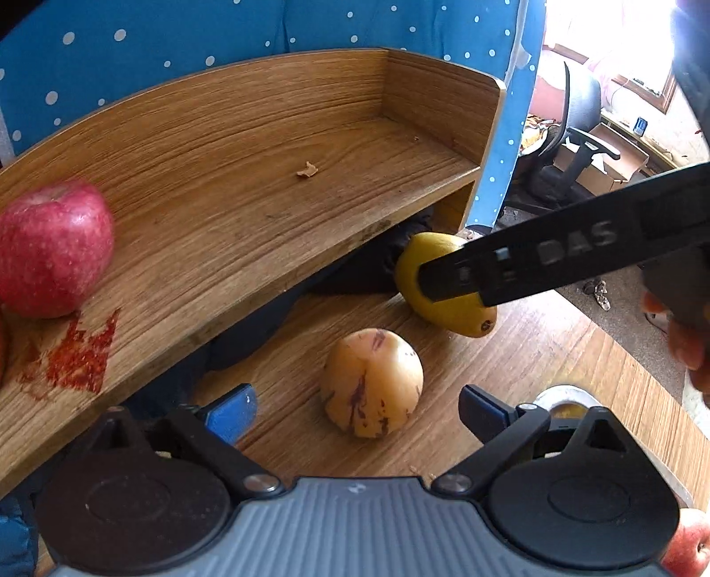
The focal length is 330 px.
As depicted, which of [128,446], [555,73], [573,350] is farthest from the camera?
[555,73]

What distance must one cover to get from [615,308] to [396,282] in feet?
5.344

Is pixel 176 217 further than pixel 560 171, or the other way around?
pixel 560 171

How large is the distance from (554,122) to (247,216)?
2208mm

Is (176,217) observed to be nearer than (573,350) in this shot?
Yes

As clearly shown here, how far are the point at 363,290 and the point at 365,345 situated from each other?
8.4cm

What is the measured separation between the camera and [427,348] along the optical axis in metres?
0.200

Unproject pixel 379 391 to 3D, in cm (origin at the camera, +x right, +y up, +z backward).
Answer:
(0.9, -3.5, -13.2)

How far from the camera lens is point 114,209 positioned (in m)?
0.145

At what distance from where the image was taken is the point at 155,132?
0.138 m

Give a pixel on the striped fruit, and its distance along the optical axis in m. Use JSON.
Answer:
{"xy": [372, 382], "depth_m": 0.132}

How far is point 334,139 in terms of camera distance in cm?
21.9

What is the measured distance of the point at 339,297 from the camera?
220 millimetres

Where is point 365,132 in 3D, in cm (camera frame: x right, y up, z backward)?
(0.6, 13.6, -23.1)

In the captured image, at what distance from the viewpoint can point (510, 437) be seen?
0.075 metres

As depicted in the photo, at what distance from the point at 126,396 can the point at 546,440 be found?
6.04 inches

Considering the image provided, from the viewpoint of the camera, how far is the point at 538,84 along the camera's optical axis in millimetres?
1549

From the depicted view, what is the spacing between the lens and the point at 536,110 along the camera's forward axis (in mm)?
1682

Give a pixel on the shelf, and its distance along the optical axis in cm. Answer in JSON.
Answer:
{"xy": [266, 177], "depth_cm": 18.2}
